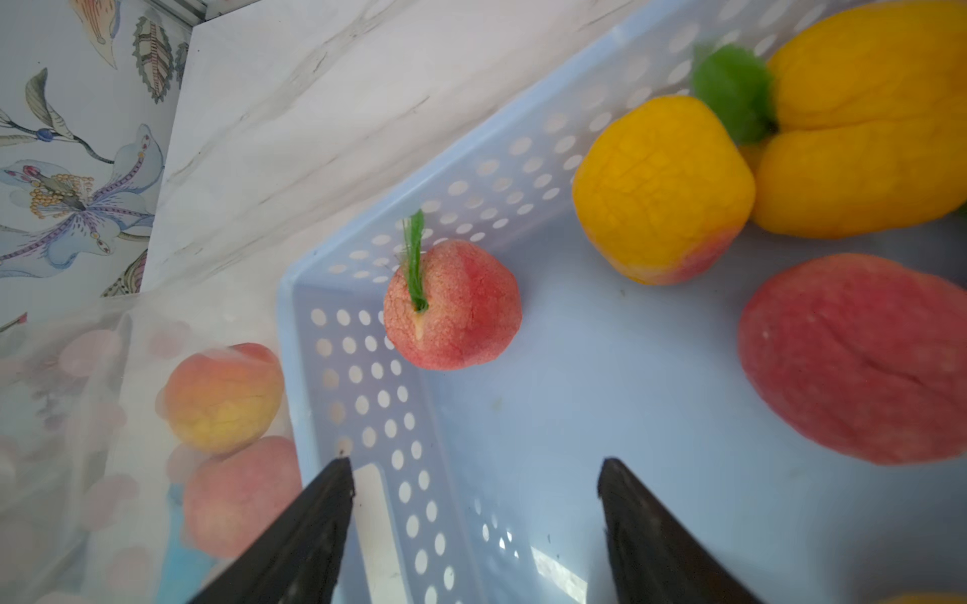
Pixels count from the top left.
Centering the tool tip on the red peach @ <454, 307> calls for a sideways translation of 0.9 centimetres left.
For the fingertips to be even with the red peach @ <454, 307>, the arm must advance 6.6 centimetres.
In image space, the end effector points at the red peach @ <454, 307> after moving up.
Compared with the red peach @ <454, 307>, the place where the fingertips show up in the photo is lower.
